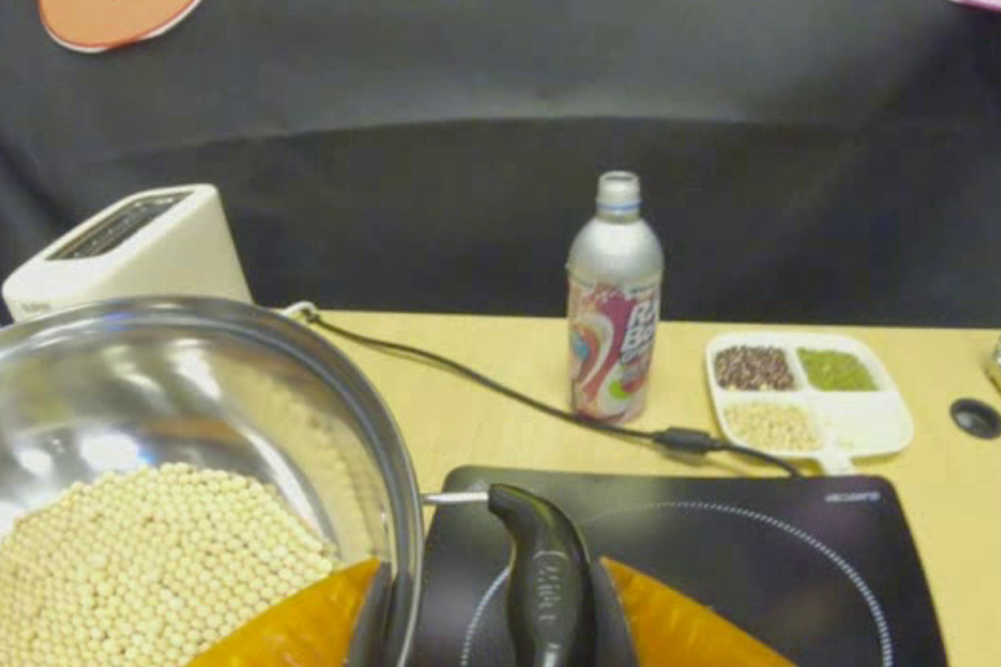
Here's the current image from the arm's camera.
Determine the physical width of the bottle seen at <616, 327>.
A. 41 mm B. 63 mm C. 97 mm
B

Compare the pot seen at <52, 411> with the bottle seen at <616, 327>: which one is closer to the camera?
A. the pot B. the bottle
A

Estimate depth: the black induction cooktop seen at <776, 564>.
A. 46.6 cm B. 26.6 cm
B

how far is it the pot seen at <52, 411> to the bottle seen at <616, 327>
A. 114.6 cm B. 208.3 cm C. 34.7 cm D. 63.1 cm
C

